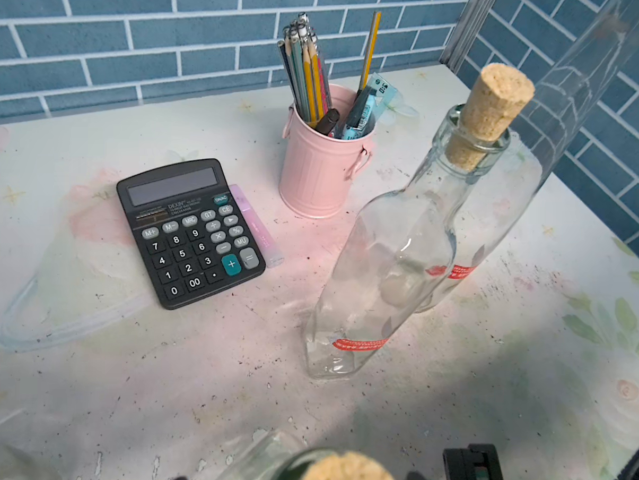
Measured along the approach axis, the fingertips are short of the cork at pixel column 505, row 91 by four inches.
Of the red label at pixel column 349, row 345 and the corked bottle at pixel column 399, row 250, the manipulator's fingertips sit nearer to the corked bottle.
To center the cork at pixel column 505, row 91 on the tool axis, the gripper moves three inches right and three inches up.
